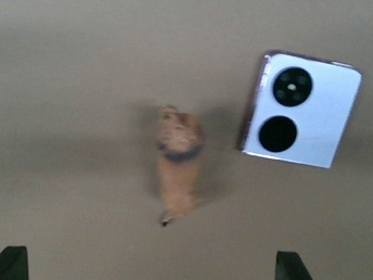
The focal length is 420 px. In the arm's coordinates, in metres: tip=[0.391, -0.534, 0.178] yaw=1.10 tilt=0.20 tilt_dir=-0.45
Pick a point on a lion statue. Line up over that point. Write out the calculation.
Lion statue: pixel (178, 162)
Where the gripper would land: (162, 157)
Error right in the picture ≈ 0.010 m
Error up in the picture ≈ -0.004 m
Picture right, in the arm's axes = (cos(yaw), sin(yaw)) = (cos(1.10), sin(1.10)) = (0.454, 0.891)
Picture up, in the arm's axes = (-sin(yaw), cos(yaw)) = (-0.891, 0.454)
Move = error right × picture right + error up × picture up = 0.010 × (0.454, 0.891) + (-0.004) × (-0.891, 0.454) = (0.008, 0.007) m
New position = tip + move = (0.391, -0.534) + (0.008, 0.007) = (0.399, -0.527) m
Length of the move = √(0.008² + 0.007²) = 0.011 m
Already lined up (within 0.02 m)? 0.011 < 0.02, so yes
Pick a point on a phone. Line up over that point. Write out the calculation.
Phone: pixel (303, 111)
Where the gripper would land: (162, 157)
Error right in the picture ≈ 0.106 m
Error up in the picture ≈ 0.017 m
Picture right, in the arm's axes = (cos(yaw), sin(yaw)) = (cos(1.10), sin(1.10)) = (0.454, 0.891)
Picture up, in the arm's axes = (-sin(yaw), cos(yaw)) = (-0.891, 0.454)
Move = error right × picture right + error up × picture up = 0.106 × (0.454, 0.891) + 0.017 × (-0.891, 0.454) = (0.033, 0.102) m
New position = tip + move = (0.391, -0.534) + (0.033, 0.102) = (0.424, -0.432) m
Length of the move = √(0.033² + 0.102²) = 0.107 m
Already lined up (within 0.02 m)? 0.107 ≥ 0.02, so no
